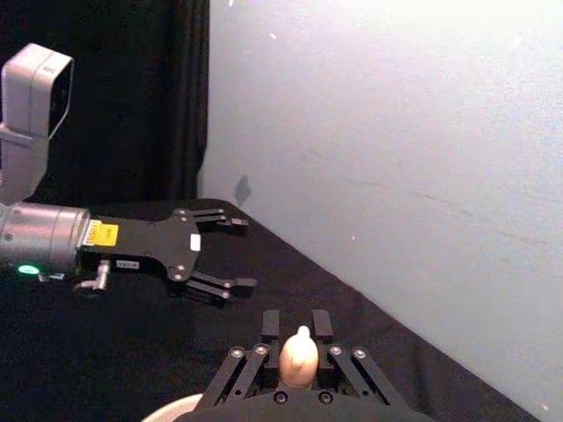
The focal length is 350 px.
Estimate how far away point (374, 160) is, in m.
0.497
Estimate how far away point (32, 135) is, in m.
0.208
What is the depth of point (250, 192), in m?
0.772
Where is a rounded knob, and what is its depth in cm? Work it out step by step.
Location: (297, 355)
Opposite edges: (279, 356), (318, 356)
Size in the image = 318 - 279 = 39 px
Actual size ≈ 1.6 cm
Depth = focal length × actual size / size in the image = 350 × 1.6 / 39 = 14.4 cm
